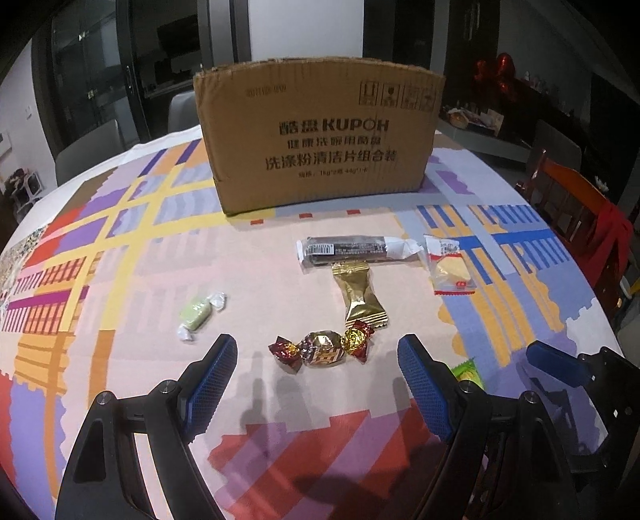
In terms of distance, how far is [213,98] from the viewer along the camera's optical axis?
14.5 cm

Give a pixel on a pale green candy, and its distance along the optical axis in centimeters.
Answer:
[198,313], 16.3 centimeters

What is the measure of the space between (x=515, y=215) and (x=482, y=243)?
122 millimetres

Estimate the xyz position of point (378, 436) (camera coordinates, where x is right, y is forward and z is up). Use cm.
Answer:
(3.6, 11.9, -9.7)

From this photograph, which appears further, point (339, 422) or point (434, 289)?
point (434, 289)

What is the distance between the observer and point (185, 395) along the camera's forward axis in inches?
2.65

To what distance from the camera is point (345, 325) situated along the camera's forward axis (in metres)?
0.166

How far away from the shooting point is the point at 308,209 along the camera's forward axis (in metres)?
0.251

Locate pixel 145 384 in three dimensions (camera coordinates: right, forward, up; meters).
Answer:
(-0.125, 0.133, -0.082)

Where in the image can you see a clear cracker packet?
(450, 269)

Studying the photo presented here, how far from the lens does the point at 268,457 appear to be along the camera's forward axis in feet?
0.366

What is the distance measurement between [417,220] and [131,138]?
1.769 meters

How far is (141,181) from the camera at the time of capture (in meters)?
0.332

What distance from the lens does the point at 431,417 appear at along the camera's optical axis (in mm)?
71

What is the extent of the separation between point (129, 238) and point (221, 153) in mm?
163

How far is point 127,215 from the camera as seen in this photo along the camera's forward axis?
26.5 cm

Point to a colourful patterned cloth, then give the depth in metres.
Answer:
[120, 247], 0.225 metres

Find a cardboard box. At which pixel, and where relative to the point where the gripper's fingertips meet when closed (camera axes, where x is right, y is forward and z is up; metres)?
[318,136], offset (0.002, 0.066, 0.156)

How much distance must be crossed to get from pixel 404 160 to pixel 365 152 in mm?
48

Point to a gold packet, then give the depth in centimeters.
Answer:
[359, 294], 17.0 centimeters

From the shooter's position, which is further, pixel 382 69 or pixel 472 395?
pixel 382 69

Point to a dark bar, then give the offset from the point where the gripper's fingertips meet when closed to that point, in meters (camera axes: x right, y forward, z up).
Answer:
(355,250), offset (0.031, 0.063, 0.052)

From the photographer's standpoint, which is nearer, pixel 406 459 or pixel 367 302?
pixel 406 459
